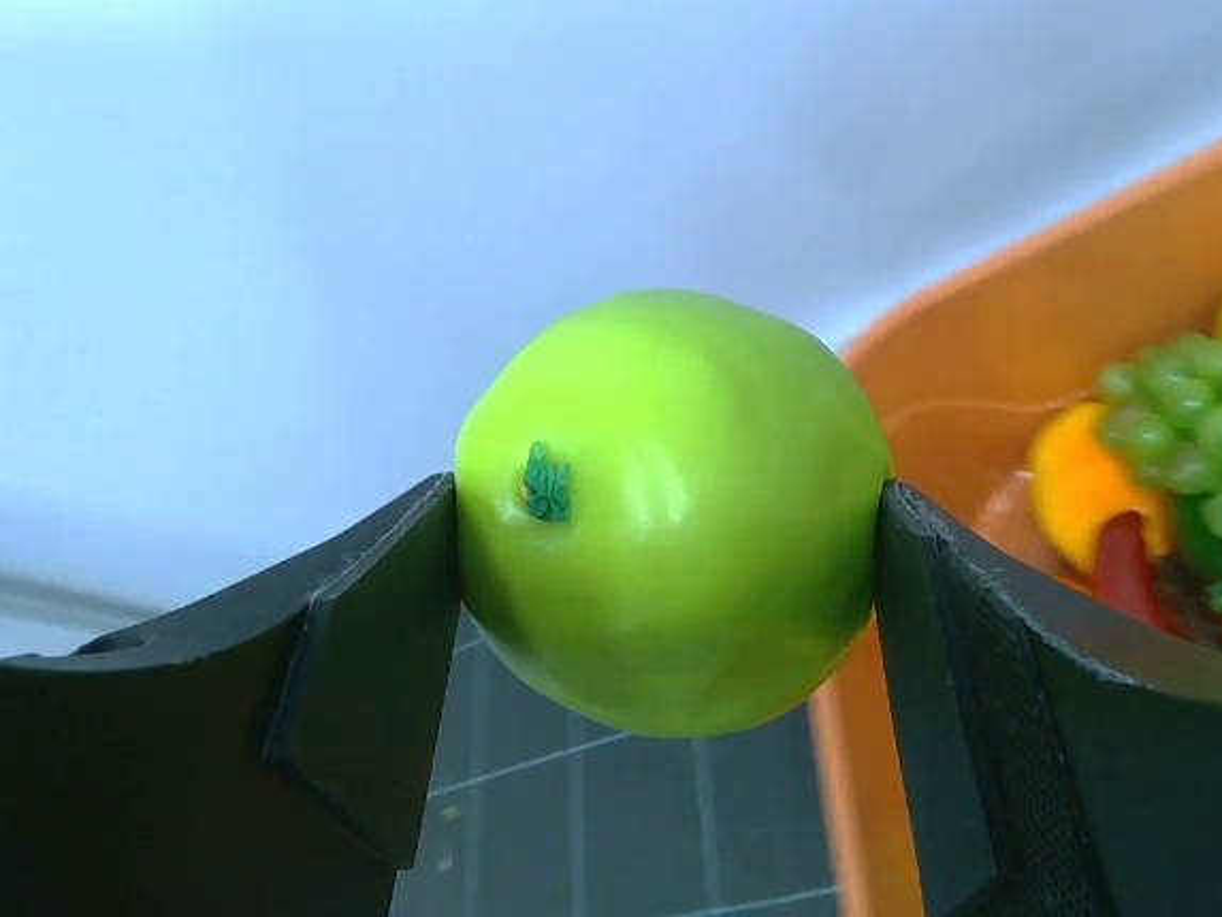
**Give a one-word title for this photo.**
Grasp

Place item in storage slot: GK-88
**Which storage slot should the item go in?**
GK-88

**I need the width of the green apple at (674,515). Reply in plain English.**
My estimate is 6.7 centimetres.

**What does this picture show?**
A dark gripper holds a round, shiny green fruit with a small green stem, beside an orange container with other colourful fruit-like items in it.

